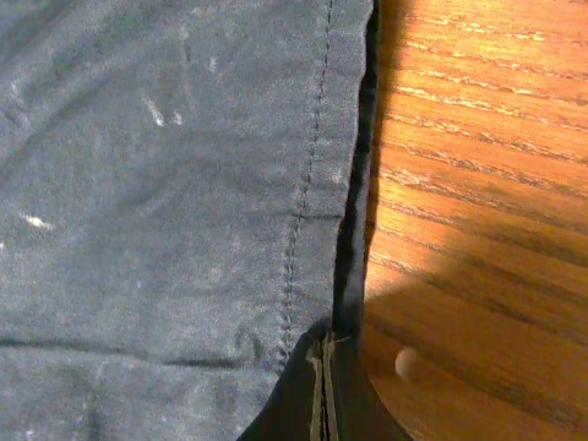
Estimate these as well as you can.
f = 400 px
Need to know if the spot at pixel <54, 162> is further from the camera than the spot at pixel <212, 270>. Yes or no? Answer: Yes.
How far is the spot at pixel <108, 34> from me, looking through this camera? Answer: Approximately 145 mm.
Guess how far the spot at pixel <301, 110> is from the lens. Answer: Approximately 108 mm.
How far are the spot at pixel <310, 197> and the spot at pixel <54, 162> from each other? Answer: Approximately 106 mm.
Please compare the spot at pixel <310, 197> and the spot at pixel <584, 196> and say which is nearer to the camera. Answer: The spot at pixel <584, 196>.
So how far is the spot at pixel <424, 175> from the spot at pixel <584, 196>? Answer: Approximately 34 mm.
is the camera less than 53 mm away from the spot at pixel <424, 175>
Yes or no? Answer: No.
